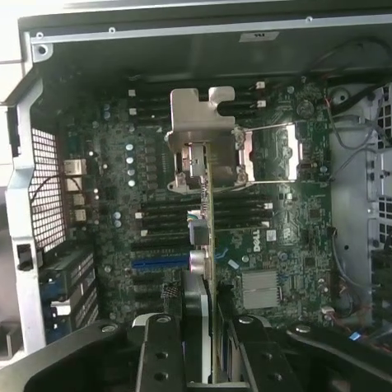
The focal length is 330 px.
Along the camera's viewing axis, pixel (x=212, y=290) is 6 inches out.
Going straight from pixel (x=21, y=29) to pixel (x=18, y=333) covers 13 inches.
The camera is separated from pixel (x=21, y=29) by 8 inches.
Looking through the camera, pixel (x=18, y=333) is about 15 inches away.
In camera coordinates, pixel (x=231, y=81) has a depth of 15 inches.
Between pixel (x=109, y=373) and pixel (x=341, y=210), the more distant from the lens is pixel (x=341, y=210).
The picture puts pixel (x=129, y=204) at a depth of 15 inches.
